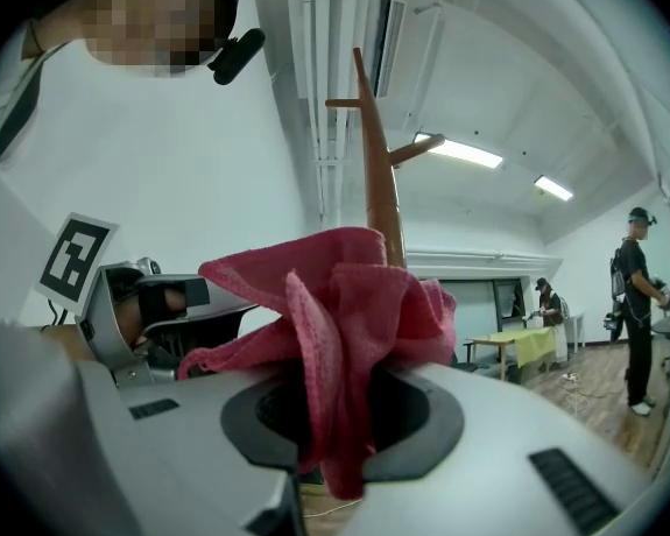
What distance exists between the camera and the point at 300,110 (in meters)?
1.54

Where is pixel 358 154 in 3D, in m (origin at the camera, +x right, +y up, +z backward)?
(0.329, 1.662, -2.298)

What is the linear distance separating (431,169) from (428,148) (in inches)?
117.39

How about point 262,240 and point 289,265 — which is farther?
point 262,240

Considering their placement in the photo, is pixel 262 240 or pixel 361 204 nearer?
pixel 262 240

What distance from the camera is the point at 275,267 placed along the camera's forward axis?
0.09 meters

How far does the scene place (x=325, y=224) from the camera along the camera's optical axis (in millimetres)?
2748

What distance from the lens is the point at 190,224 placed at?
533mm

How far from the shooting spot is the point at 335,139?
64.23 inches

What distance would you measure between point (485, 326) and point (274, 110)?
4.62 m

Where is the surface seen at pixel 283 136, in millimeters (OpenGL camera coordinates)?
(-499, 1251, -1430)

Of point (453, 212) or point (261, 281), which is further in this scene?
point (453, 212)

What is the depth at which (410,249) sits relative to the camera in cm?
225.7

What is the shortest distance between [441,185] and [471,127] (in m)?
1.15

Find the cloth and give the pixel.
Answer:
(338, 307)

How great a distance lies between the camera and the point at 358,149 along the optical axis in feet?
7.27

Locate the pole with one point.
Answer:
(374,145)

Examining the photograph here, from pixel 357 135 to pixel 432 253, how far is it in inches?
76.08

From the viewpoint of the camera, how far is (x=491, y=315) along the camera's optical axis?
285.1 cm
